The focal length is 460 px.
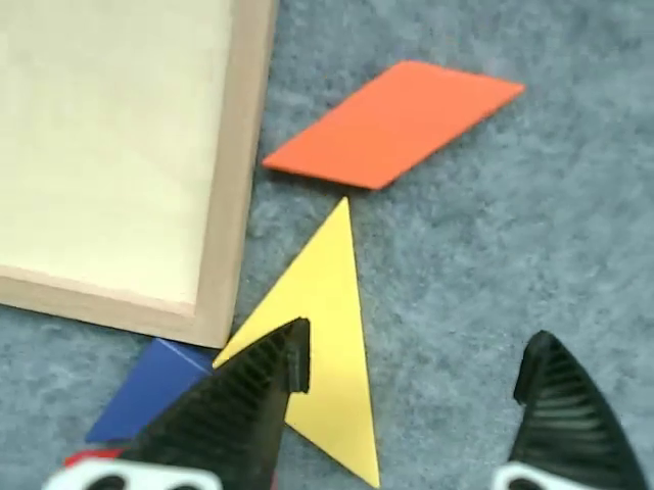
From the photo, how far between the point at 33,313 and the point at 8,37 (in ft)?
0.282

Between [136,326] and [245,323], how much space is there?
33 mm

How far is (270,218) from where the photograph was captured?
14.3cm

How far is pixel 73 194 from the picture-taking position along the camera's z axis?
0.142 m

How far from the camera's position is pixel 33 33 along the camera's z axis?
132 millimetres

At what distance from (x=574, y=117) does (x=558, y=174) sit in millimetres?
16

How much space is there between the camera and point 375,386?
154mm

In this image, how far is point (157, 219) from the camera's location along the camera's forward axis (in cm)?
14.2

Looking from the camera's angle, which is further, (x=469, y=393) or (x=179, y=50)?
(x=469, y=393)

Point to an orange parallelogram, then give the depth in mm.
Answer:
(393, 123), 127 mm

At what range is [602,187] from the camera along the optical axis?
5.43 inches

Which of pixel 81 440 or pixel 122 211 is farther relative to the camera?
pixel 81 440

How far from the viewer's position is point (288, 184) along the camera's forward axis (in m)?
0.141

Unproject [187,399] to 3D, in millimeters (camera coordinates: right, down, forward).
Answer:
(-30, 30, 91)

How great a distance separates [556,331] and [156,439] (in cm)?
12.1

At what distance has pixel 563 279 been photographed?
0.473ft

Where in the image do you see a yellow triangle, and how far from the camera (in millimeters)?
[327, 327], 144 millimeters

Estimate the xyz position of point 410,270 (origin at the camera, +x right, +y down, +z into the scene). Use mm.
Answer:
(23, 8, 145)

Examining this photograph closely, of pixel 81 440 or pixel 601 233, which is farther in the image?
pixel 81 440
